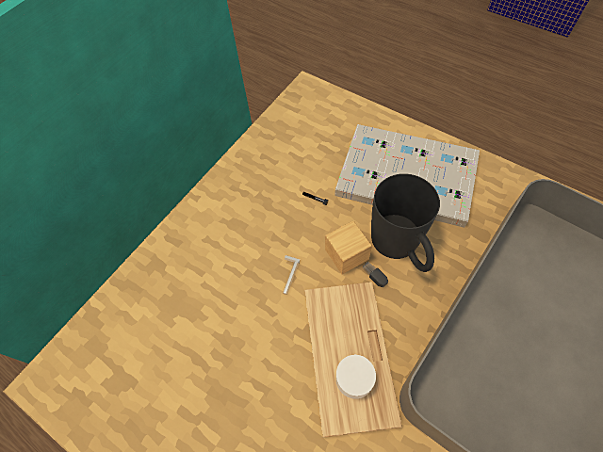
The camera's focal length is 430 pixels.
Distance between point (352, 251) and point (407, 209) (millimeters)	113
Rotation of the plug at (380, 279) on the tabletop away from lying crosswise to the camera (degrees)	50
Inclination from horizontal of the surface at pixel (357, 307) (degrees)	0
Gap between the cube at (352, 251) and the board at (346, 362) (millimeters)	19
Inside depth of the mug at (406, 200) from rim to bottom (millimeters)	92
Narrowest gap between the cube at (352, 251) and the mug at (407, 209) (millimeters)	14
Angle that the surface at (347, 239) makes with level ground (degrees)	0
